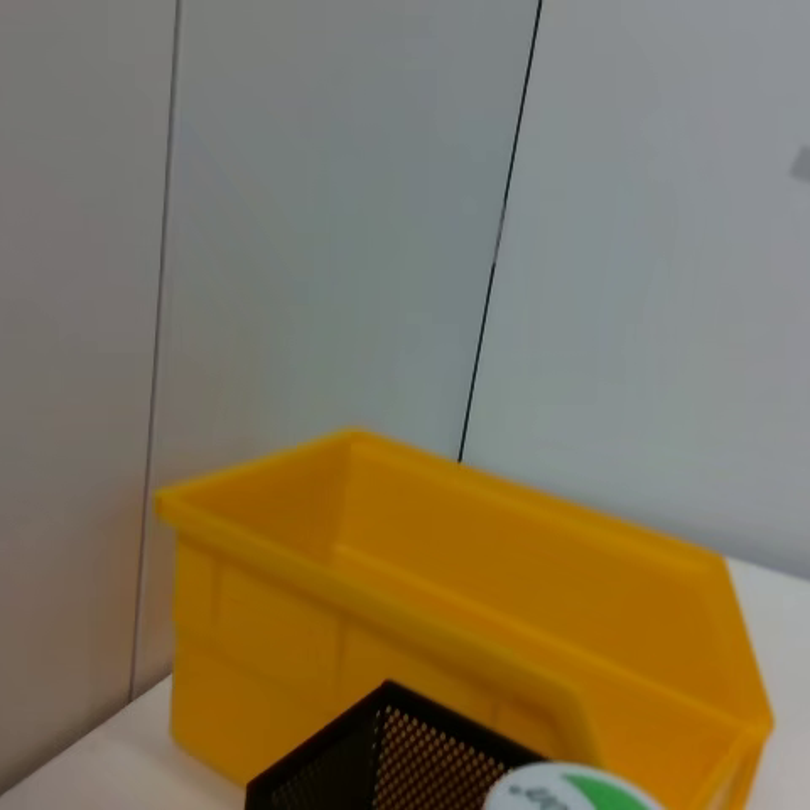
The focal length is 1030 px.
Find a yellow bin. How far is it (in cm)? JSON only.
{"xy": [468, 591], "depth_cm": 47.9}
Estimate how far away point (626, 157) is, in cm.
71.3
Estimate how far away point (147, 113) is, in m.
0.40
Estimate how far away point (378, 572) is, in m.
0.51
